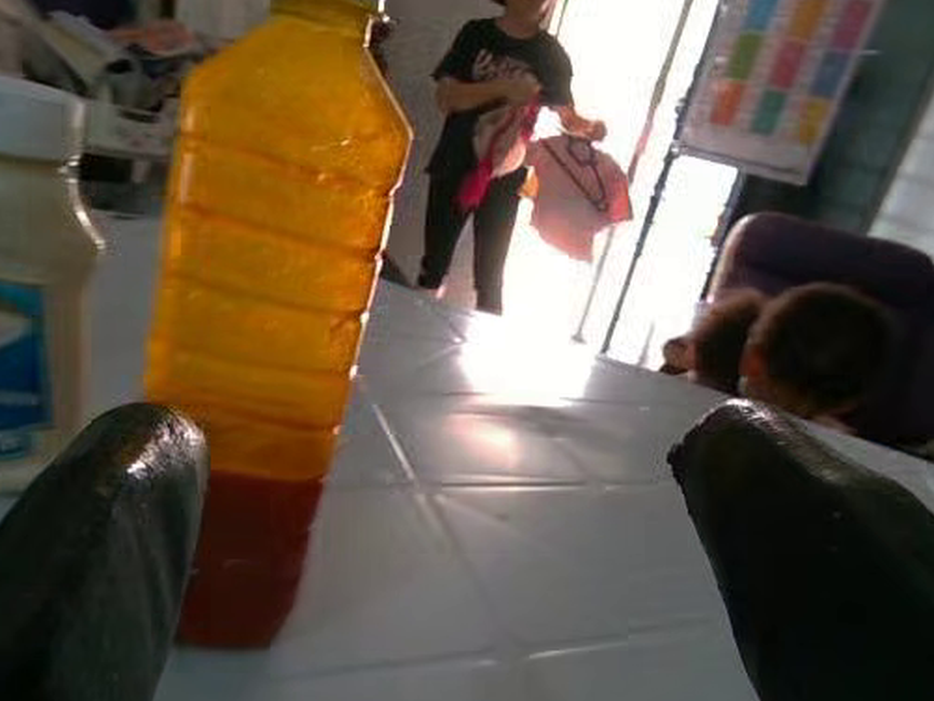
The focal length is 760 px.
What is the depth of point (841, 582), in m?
0.070
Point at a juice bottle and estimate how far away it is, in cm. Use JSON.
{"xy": [269, 293], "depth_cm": 19.3}
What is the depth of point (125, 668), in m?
0.073
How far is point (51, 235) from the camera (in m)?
0.244
